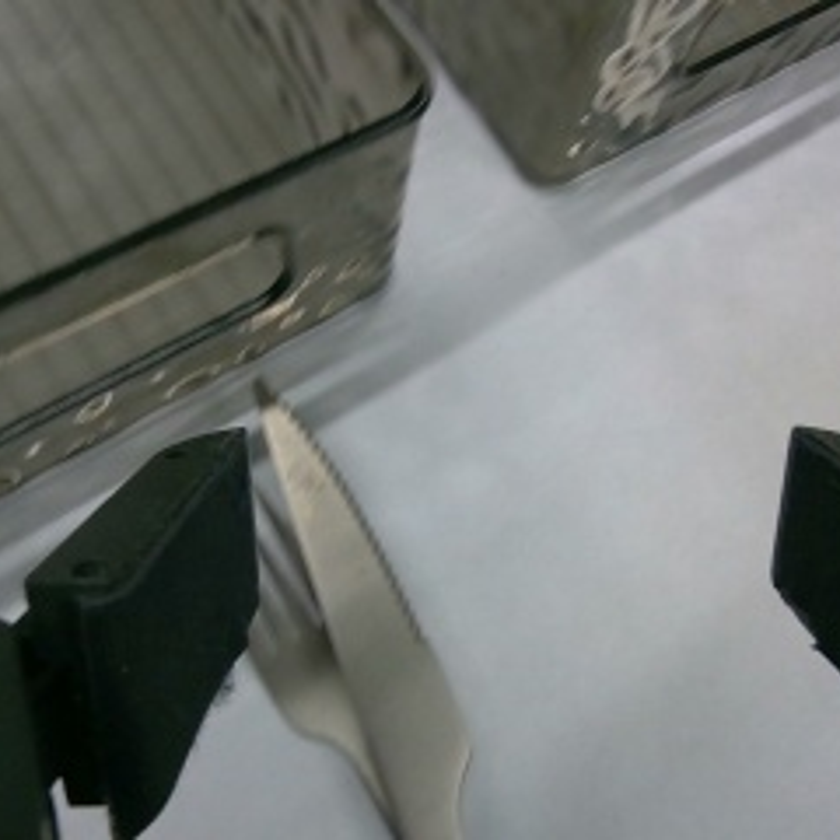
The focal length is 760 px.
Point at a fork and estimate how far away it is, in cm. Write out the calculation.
Pixel: (292, 649)
Edge pixels: (262, 679), (335, 653)
Apparent size = sqrt((335 - 262)^2 + (679 - 653)^2) = 77 px
Actual size: about 1.7 cm
Distance = focal length * actual size / apparent size = 760 * 1.7 / 77 = 16.8 cm
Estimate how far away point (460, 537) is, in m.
0.192
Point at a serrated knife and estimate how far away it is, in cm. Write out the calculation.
Pixel: (411, 715)
Edge pixels: (327, 621), (400, 596)
Apparent size = sqrt((400 - 327)^2 + (621 - 596)^2) = 77 px
Actual size: about 1.7 cm
Distance = focal length * actual size / apparent size = 760 * 1.7 / 77 = 16.8 cm
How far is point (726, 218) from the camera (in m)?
0.232
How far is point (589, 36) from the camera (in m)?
0.168
